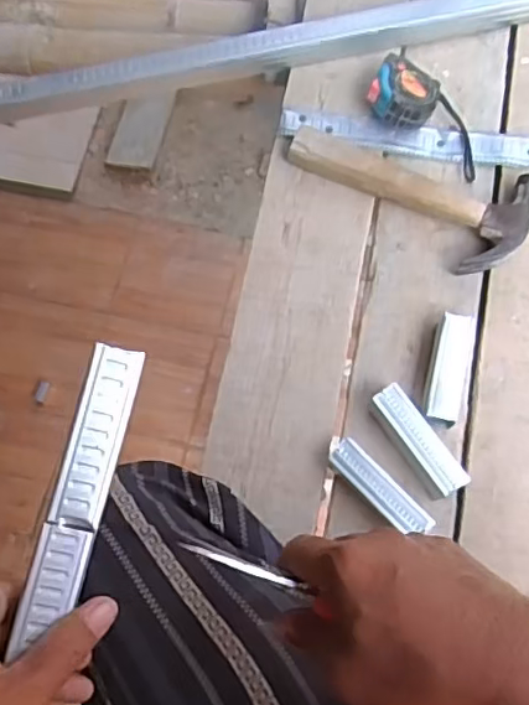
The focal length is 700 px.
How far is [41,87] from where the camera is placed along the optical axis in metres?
0.755

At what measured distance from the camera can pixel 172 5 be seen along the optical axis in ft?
3.003

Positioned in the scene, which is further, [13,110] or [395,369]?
[13,110]

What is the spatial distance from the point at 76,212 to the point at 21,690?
2266 millimetres

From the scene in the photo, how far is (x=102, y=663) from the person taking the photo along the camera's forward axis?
1.602 ft

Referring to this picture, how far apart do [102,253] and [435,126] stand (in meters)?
1.847

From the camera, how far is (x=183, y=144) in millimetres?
2623

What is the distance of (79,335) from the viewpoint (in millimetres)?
2368

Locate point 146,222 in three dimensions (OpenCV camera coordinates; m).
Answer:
(-0.413, -0.454, 2.463)

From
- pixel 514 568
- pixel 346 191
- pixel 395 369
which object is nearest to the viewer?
pixel 514 568

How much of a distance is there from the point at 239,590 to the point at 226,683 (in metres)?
0.064

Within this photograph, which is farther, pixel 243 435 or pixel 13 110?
pixel 13 110

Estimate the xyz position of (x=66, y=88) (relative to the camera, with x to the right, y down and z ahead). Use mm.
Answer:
(-212, -281, 758)

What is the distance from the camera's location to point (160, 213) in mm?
2476

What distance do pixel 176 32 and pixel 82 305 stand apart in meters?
1.588

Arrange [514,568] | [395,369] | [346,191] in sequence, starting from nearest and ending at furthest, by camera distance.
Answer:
1. [514,568]
2. [395,369]
3. [346,191]

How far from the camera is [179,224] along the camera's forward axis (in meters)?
2.480

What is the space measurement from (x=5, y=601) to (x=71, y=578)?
0.041m

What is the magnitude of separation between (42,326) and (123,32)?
160.2cm

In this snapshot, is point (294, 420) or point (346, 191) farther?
point (346, 191)

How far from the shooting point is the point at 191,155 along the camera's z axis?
265.4 centimetres

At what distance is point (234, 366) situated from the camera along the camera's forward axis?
66.1 cm

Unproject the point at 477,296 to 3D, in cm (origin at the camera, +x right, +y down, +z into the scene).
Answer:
(21.1, -5.5, 69.1)
